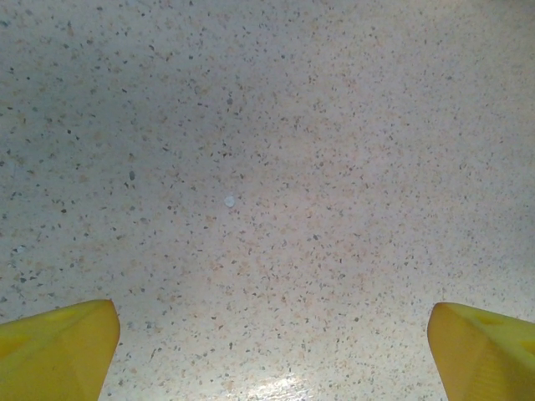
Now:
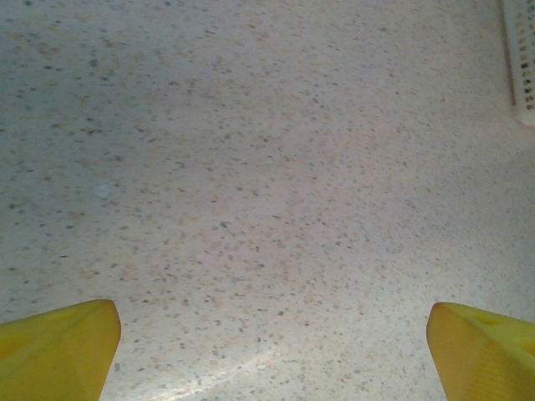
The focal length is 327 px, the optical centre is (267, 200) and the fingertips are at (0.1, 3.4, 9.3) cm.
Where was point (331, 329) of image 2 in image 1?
[397, 340]
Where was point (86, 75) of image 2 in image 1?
[224, 111]
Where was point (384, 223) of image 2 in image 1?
[446, 250]
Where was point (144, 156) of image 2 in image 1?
[260, 176]
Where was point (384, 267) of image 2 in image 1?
[444, 290]
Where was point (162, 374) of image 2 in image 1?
[262, 358]
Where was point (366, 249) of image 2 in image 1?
[430, 271]
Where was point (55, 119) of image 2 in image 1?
[201, 143]
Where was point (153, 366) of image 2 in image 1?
[256, 349]
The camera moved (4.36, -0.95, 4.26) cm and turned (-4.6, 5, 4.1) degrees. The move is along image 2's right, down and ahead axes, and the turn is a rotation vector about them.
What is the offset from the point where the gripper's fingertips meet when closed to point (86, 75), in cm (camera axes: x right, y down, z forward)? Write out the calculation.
In image 1: (224, 111)
Lens distortion: small
With the camera's turn undone = (224, 111) rotated by (4.6, -5, -4.1) degrees = (186, 85)
Shift in x = 186 - 86 = 100 px
Pixels from centre = 186 - 267 = -81 px
Depth = (focal length × move right - pixels from centre × move ahead) / shift = (327 × 4.36 - (-81) × 4.26) / 100 = (1425.72 - (-345.06)) / 100 = 1770.78 / 100 = 17.7 cm
Right of the camera ≈ -9.9 cm
Down from the camera ≈ -6.9 cm
From the fingertips = (right, down, depth) - fingertips = (-9.9, -6.9, 17.7) - (0.1, 3.4, 9.3) = (-10.0, -10.3, 8.4) cm
Between the fingers? no
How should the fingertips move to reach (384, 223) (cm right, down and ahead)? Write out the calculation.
In image 1: (446, 250)
Lens distortion: small, but the shift is too small to rely on once the turn is undone
Depth ≈ 28.0 cm
Right of the camera = (x - centre x) × depth / focal length = (384 - 267) × 28.0 / 327 = 10.0 cm
Down from the camera = (y - centre y) × depth / focal length = (223 - 200) × 28.0 / 327 = 2.0 cm
From the fingertips = (right, down, depth) - fingertips = (10.0, 2.0, 28.0) - (0.1, 3.4, 9.3) = (9.9, -1.4, 18.7) cm
Between the fingers? no
